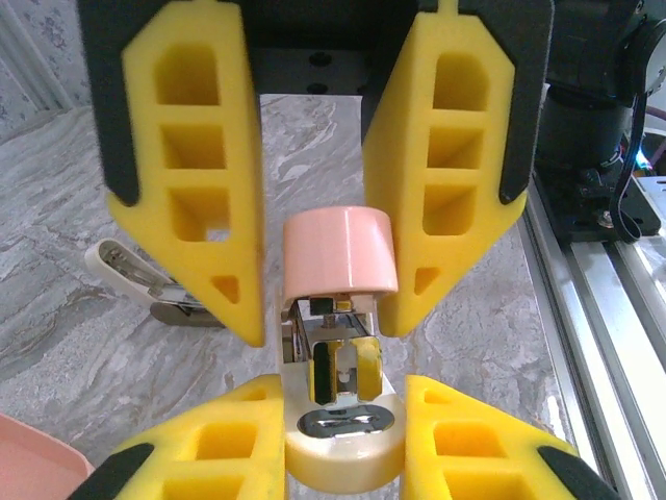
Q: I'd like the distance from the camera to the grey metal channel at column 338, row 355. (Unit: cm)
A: Close to 7.5 centimeters.
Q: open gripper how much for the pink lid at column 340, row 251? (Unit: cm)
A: I'd say 2.0 centimeters.
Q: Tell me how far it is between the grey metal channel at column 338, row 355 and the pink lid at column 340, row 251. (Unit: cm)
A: 2.0 centimeters or so.
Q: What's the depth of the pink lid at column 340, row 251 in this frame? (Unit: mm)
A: 72 millimeters.
